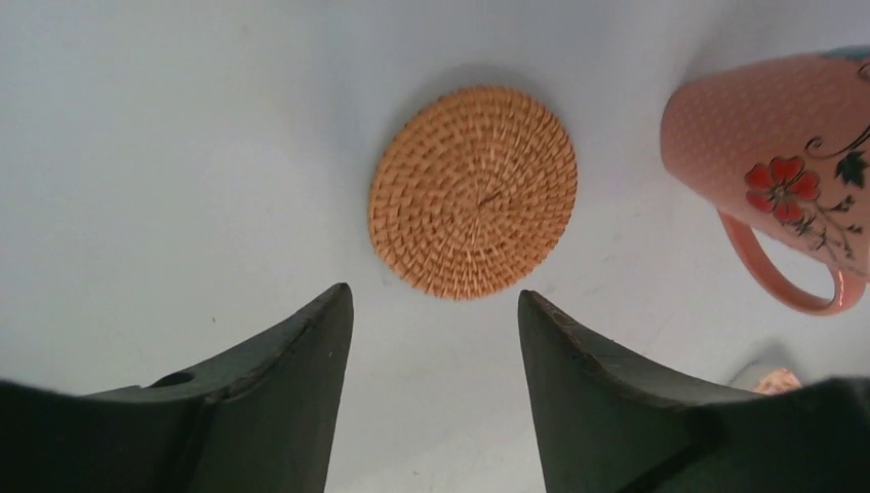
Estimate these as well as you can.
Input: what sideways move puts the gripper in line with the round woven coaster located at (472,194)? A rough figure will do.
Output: 2 cm to the right
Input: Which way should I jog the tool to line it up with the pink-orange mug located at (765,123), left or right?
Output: Right
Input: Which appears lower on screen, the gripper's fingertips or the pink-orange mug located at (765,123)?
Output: The gripper's fingertips
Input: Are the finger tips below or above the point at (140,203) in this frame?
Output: Below
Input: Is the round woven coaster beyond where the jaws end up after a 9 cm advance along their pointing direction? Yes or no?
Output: No
